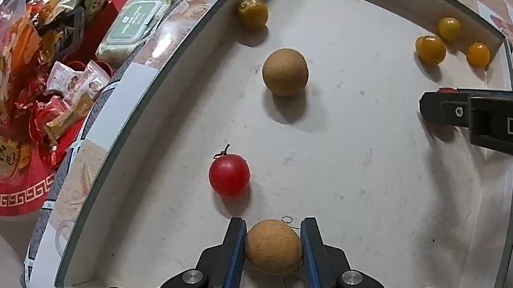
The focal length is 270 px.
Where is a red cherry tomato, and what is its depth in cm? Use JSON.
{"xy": [228, 175], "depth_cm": 12.1}
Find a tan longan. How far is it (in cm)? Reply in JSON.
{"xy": [273, 246], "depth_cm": 10.6}
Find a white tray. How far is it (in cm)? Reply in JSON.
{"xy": [381, 164], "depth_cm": 14.4}
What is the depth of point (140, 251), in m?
0.124
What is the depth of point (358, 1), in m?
0.188
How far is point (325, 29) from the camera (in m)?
0.174
